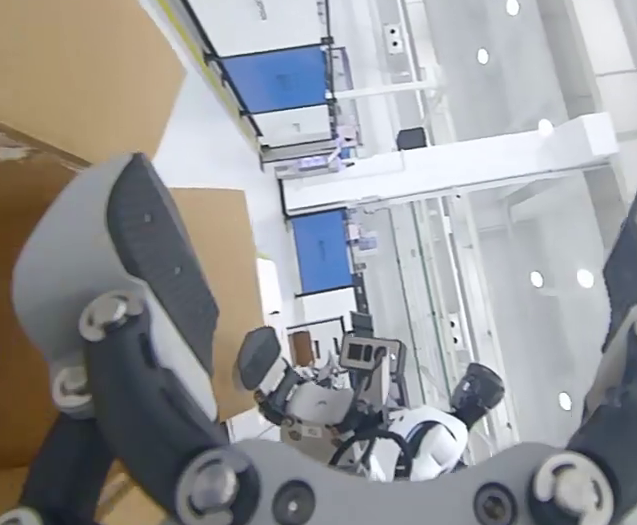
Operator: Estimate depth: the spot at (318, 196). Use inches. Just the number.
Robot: 236.7
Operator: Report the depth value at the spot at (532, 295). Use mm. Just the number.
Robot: 6186
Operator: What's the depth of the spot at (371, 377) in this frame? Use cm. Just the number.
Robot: 41.0
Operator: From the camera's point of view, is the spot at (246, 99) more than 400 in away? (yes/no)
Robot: No
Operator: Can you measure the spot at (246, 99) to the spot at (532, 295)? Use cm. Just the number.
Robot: 436.8
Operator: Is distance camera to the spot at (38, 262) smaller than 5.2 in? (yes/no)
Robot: Yes
